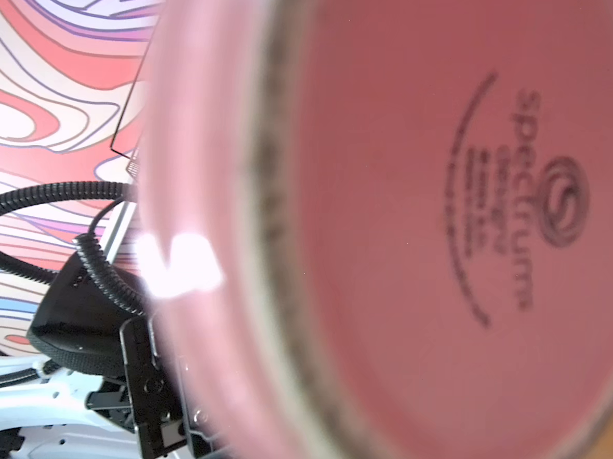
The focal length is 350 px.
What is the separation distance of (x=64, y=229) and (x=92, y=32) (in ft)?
1.020

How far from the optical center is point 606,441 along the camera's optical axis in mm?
209

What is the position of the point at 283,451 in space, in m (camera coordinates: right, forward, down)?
(-0.003, 0.050, 0.030)

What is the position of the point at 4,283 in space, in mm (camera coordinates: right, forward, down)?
(-529, 656, 90)

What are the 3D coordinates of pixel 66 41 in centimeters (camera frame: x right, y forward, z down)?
(-36.6, 57.6, -27.2)

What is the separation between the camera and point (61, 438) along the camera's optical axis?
0.365m

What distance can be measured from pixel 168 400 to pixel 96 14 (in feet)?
2.005

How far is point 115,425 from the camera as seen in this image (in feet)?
0.934

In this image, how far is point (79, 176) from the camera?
24.89 inches

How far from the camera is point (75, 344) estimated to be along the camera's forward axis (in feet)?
0.712

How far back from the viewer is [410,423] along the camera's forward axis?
0.052 m

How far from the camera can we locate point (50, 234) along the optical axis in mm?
649

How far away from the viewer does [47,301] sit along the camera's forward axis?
0.214 meters

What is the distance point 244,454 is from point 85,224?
0.710 meters

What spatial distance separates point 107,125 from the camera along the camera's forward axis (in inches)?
24.33
